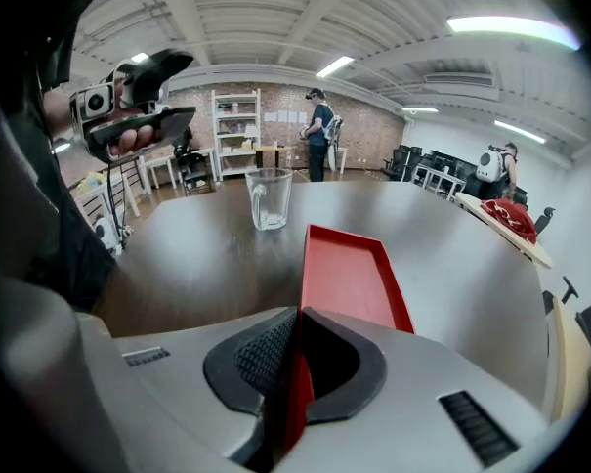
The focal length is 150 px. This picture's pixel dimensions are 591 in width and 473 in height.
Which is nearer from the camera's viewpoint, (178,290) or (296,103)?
(178,290)

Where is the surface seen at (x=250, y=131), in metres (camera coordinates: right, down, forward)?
(-0.795, -1.824, 2.193)

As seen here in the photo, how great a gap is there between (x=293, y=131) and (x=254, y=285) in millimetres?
4814

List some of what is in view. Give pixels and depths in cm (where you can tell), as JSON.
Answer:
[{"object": "tray", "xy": [346, 271]}, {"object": "cup", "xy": [269, 197], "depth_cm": 25.6}]

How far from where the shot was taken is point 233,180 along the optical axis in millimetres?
3564

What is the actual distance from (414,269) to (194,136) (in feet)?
16.201

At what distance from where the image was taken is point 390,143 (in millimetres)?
4784

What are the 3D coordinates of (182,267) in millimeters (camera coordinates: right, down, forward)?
(-195, 53, 218)

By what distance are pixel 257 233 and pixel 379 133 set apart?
21.673ft

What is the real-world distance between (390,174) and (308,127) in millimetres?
2144

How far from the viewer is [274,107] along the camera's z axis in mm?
3290

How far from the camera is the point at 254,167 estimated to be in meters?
3.935

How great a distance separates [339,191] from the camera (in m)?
0.512

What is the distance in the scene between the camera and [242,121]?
310.7 cm

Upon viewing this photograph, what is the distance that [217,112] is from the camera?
267.0cm

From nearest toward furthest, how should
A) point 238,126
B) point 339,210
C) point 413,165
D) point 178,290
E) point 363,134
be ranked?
point 178,290
point 339,210
point 413,165
point 238,126
point 363,134

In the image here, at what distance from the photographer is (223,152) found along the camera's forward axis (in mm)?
3305
